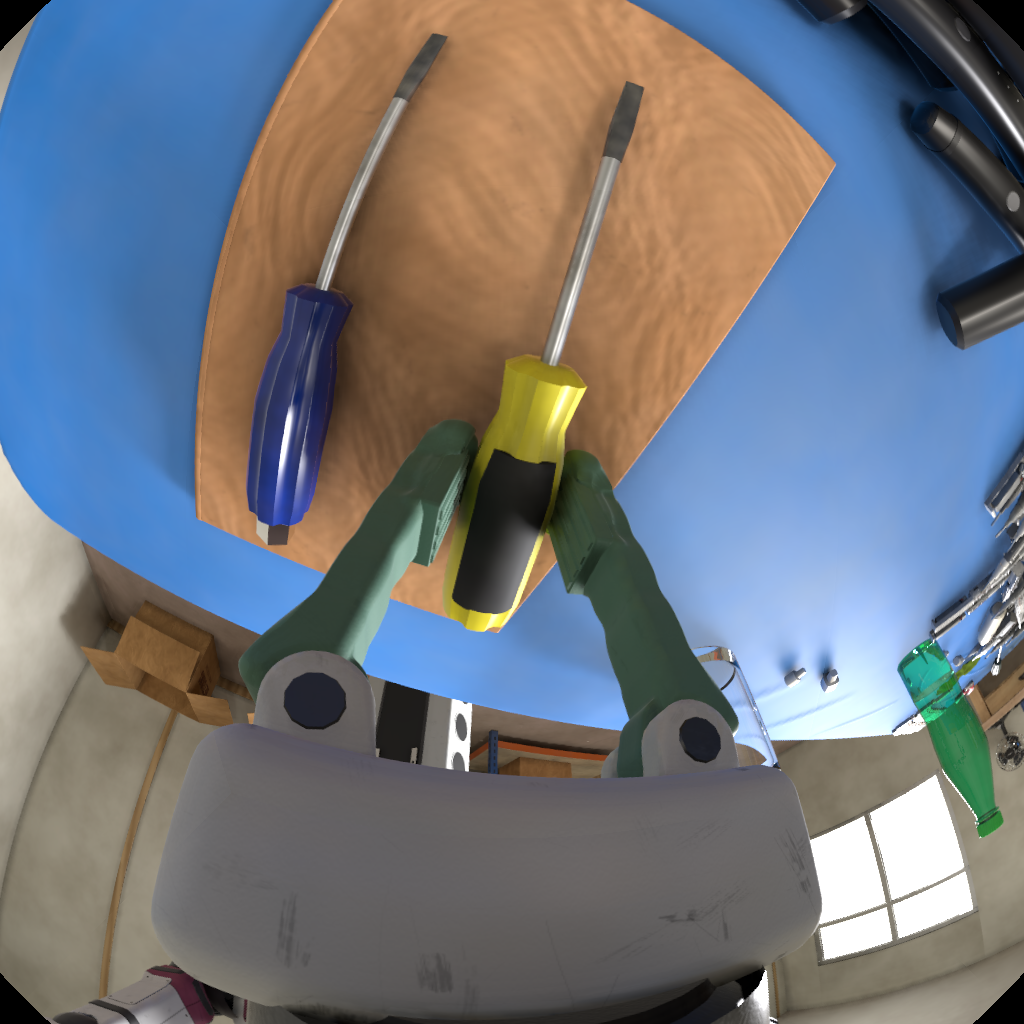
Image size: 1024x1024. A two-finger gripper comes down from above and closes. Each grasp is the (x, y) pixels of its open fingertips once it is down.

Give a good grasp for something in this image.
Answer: [[242, 345], [384, 405]]

